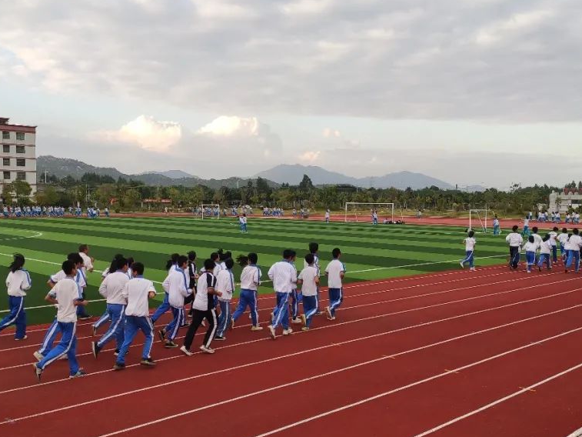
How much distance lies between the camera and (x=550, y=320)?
1386cm

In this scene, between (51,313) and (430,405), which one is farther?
(51,313)

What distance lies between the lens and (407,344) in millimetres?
11527

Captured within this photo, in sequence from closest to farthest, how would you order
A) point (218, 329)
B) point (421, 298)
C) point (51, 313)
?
point (218, 329), point (51, 313), point (421, 298)

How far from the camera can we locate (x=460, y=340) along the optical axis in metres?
11.9

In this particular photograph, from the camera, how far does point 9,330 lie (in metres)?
12.4

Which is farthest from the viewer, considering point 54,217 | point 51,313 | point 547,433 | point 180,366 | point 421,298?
point 54,217

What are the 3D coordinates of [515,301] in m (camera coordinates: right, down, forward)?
(6.10, 2.26, 16.47)

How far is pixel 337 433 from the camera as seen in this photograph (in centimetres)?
716

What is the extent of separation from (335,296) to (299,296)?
0.97 meters

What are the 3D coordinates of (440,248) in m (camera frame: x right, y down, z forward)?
(8.07, 1.66, 32.73)

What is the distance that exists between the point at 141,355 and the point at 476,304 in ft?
30.6

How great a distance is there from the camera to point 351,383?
9.05 m

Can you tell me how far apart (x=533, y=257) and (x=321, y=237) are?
18.9 m

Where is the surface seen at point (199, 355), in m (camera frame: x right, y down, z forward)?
(-1.63, 2.44, 10.54)

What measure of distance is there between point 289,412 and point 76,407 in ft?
9.33

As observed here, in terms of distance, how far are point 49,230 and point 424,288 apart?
33.7 m

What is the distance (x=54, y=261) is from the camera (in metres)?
24.6

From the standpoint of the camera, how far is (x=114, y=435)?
6963mm

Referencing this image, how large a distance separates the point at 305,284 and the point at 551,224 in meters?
57.7

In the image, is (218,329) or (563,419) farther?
(218,329)

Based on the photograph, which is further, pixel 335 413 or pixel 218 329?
pixel 218 329

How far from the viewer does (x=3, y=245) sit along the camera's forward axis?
3057cm
